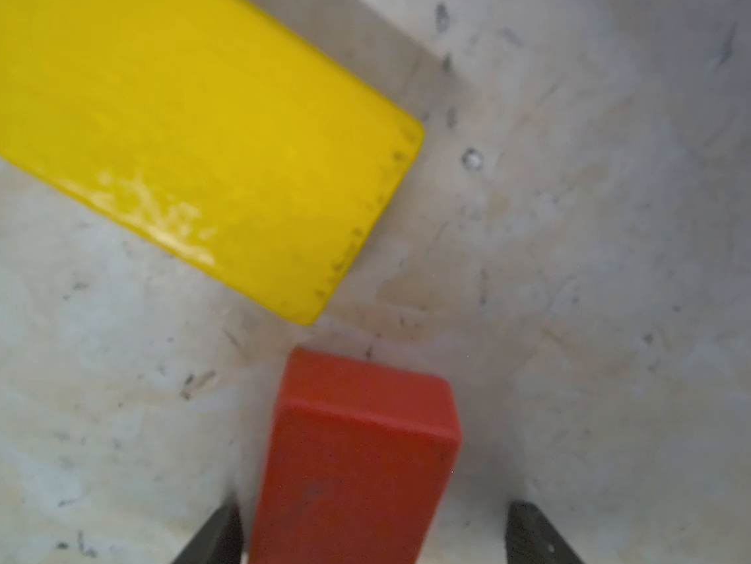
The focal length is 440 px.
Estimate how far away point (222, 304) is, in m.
0.074
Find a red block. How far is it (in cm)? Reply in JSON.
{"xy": [367, 432], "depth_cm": 6.6}
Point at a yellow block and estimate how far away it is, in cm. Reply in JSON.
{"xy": [292, 162], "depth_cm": 5.4}
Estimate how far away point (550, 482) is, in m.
0.089
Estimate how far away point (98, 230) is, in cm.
6.9
